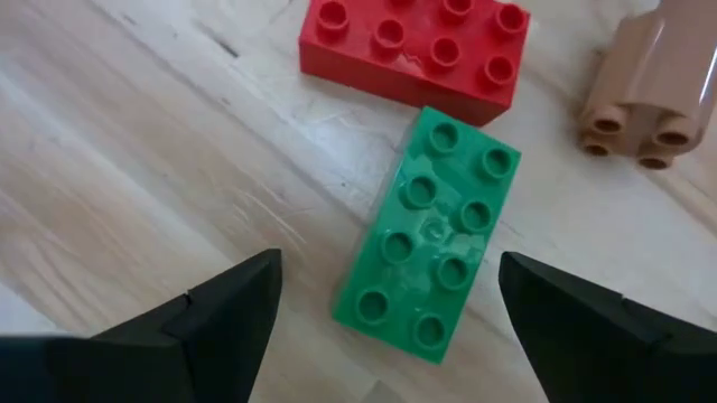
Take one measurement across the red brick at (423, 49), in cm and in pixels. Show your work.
Actual size ≈ 5.7 cm
Edge pixels: (302, 23), (518, 70)
Size in the image = √((518 - 302)² + (70 - 23)²) = 221 px
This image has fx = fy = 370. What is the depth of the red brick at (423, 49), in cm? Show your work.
Distance = focal length × actual size / size in the image = 370 × 5.7 / 221 = 9.5 cm
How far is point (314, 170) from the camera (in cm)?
10.7
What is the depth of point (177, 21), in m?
0.10
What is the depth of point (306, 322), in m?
0.10
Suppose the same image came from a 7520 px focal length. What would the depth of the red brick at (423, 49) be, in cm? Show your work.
Distance = focal length × actual size / size in the image = 7520 × 5.7 / 221 = 194.0 cm
